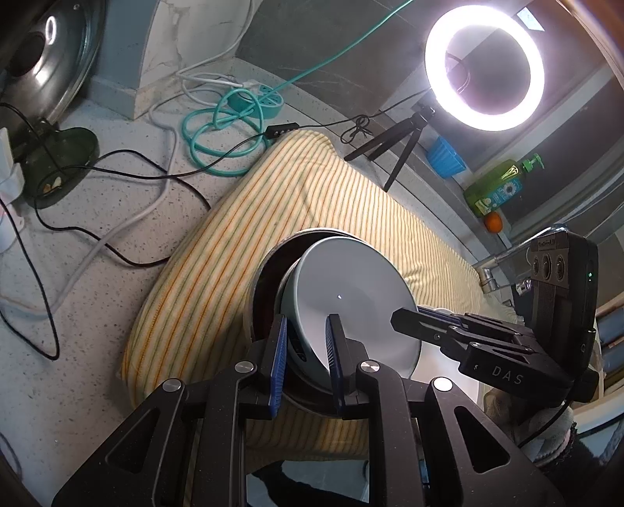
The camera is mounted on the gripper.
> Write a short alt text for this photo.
Black gripper jaws reaching for stacked bowls on a striped cloth beside a glowing ring light.
> The striped cloth at (x=241, y=234) or the point at (x=351, y=296), which one's closer?
The point at (x=351, y=296)
> Length of the straight line joining the striped cloth at (x=241, y=234) and the point at (x=351, y=296)? Round it.
12 cm
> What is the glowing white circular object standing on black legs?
It is a ring light on a small tripod.
> Which is nearest the camera out of pixel (x=339, y=311) and the tap at (x=489, y=280)?
Pixel (x=339, y=311)
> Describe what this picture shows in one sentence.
A black gripper is positioned around stacked bowls on a striped cloth on a speckled countertop, with cables, a lit ring light and another black gripper device nearby.
> need distance the tap at (x=489, y=280) to the blue cup at (x=445, y=156)
Round it.
33 cm
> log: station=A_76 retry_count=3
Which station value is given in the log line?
A_76
